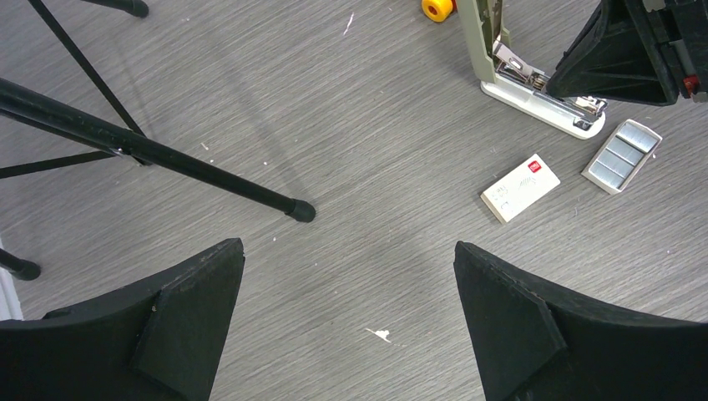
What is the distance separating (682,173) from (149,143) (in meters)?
0.396

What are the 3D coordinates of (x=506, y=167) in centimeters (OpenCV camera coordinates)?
(13.2, -2.9, 31.2)

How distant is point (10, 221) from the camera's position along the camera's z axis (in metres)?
0.379

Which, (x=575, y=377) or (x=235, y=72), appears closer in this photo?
(x=575, y=377)

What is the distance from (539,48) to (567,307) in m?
0.319

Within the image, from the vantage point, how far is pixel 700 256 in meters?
0.280

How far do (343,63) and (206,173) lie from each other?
181 millimetres

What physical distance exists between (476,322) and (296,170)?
24.8 cm

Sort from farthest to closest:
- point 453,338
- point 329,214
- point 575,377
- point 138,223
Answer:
point 138,223 → point 329,214 → point 453,338 → point 575,377

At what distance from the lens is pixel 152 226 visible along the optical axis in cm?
35.4

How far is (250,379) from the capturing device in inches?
12.52

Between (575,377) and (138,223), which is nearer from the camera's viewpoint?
(575,377)

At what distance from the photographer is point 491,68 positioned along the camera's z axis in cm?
28.2

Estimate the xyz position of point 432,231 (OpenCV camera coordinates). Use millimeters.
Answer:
(69, 26, 313)

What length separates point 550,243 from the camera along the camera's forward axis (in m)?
0.297

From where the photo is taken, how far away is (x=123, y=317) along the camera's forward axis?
0.071m

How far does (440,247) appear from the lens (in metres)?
0.310

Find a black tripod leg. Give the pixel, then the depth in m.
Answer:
[166,164], 0.223 m
